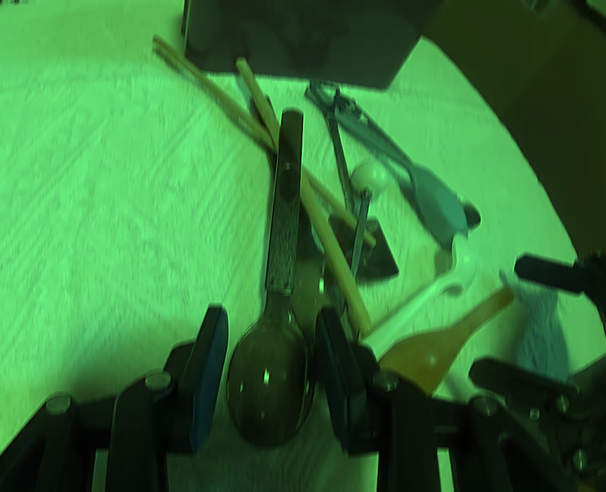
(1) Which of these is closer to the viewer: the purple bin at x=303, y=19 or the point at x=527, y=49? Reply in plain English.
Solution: In the depth comparison of the purple bin at x=303, y=19 and the point at x=527, y=49, the closer one is the purple bin at x=303, y=19.
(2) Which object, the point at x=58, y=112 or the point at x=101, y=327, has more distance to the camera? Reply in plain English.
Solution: Between the point at x=58, y=112 and the point at x=101, y=327, the greater distance from the camera belongs to the point at x=58, y=112.
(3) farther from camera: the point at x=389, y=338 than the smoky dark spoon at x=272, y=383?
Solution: Yep
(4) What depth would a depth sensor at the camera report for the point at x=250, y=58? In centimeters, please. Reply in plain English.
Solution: Seen from the camera, the point at x=250, y=58 lies at a depth of 20.6 centimeters.
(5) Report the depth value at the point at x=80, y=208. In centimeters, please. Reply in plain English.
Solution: The point at x=80, y=208 is at a depth of 13.3 centimeters.
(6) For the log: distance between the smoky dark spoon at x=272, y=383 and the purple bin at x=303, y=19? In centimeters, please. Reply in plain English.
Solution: The smoky dark spoon at x=272, y=383 and the purple bin at x=303, y=19 sit about 21.0 centimeters from each other.
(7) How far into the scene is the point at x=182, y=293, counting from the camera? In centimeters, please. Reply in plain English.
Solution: The camera sees the point at x=182, y=293 at a depth of 13.4 centimeters.
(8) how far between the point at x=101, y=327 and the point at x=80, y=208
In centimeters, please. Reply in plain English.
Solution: A straight line from the point at x=101, y=327 to the point at x=80, y=208 would be 5.8 centimeters long.
